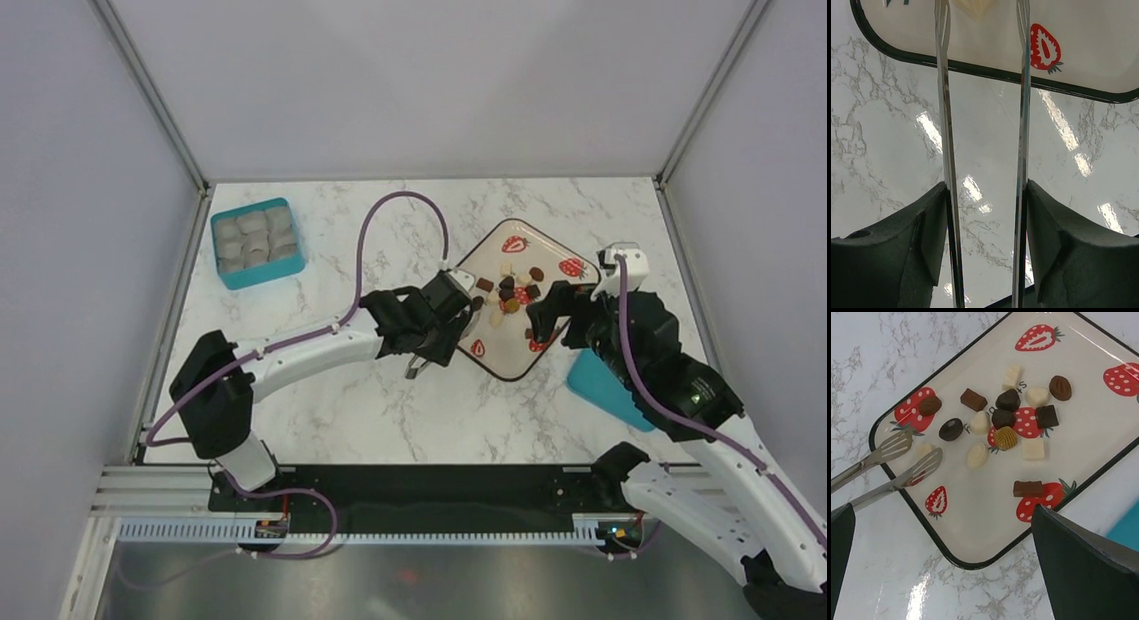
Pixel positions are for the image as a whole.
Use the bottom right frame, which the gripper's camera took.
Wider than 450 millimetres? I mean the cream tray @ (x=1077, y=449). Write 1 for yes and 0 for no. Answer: 0
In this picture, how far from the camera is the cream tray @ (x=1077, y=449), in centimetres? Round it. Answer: Approximately 40 centimetres
